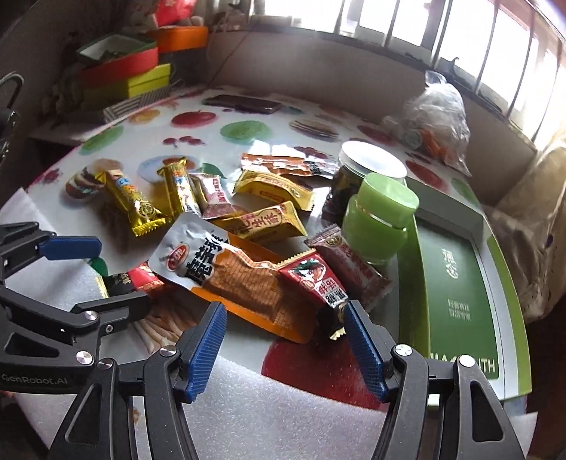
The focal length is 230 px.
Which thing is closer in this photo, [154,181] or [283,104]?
[154,181]

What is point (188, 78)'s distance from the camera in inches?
23.03

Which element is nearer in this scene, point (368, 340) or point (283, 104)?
point (368, 340)

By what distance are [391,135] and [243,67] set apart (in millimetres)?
468

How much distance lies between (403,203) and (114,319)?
19.2 cm

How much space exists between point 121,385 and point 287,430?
0.289 feet

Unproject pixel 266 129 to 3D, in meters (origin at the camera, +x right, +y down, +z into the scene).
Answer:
(-0.028, -0.168, 0.358)

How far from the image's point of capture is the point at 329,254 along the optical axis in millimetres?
169

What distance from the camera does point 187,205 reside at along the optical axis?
0.17 m

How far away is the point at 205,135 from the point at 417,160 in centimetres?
40.3

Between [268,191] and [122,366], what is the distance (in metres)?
0.18

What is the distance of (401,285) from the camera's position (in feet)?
0.56

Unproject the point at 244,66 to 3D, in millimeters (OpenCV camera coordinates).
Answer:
(-114, -496, 559)

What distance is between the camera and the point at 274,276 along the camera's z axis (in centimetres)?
15.3

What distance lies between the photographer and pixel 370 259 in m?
0.18

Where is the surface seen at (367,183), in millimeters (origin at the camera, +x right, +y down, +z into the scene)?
(60, -34, 156)

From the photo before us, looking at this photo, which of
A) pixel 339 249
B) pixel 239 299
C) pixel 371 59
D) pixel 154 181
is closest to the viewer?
pixel 239 299

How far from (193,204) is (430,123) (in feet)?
1.65

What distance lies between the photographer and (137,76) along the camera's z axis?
1.215 ft

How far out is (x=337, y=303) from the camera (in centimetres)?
13.8

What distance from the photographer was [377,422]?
0.09 m

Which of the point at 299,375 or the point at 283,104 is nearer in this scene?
the point at 299,375

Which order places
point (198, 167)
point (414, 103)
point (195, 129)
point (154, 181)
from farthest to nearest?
point (414, 103), point (195, 129), point (198, 167), point (154, 181)
